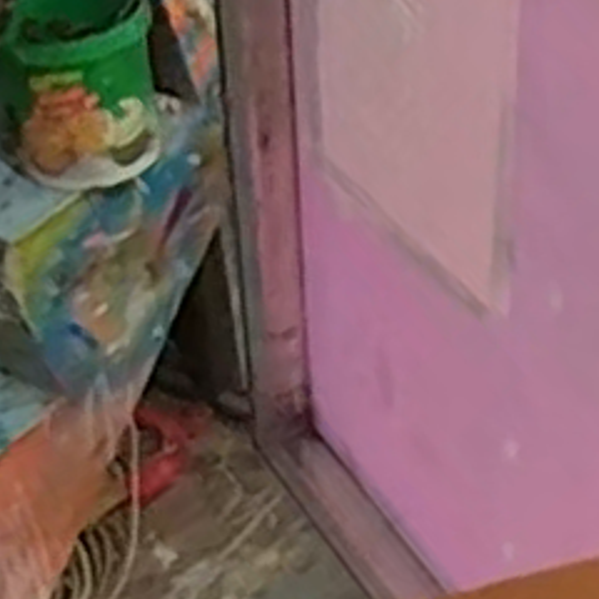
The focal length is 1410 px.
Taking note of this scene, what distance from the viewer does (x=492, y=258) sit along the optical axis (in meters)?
0.581

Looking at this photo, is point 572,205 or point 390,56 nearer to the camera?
point 572,205

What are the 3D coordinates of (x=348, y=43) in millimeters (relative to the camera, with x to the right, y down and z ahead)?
(22, -114, 644)

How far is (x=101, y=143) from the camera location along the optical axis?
1.372m

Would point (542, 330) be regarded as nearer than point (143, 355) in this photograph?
Yes

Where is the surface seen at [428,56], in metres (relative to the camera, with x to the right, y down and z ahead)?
(0.053, -0.099, 0.582)

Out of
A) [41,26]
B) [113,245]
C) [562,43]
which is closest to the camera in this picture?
[562,43]

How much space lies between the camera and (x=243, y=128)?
722 millimetres

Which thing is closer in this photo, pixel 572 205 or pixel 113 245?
pixel 572 205

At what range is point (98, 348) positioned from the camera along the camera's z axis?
4.940 ft

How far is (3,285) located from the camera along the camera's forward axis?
137.3 centimetres

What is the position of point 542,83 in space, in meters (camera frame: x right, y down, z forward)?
(0.089, -0.078, 0.515)

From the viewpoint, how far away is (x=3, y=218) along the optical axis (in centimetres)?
139.7

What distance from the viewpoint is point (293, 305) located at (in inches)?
31.27

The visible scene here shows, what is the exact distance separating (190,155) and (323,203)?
792 millimetres

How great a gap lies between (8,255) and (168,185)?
0.677 ft

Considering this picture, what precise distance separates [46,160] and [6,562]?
0.432 m

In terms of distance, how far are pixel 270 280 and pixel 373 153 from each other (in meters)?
0.158

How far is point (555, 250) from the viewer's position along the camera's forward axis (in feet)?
1.766

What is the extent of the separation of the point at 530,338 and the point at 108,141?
862mm

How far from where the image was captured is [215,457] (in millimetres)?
2019

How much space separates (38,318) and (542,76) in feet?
3.217

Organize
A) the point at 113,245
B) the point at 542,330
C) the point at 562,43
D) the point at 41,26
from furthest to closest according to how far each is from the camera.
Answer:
the point at 113,245 > the point at 41,26 > the point at 542,330 > the point at 562,43
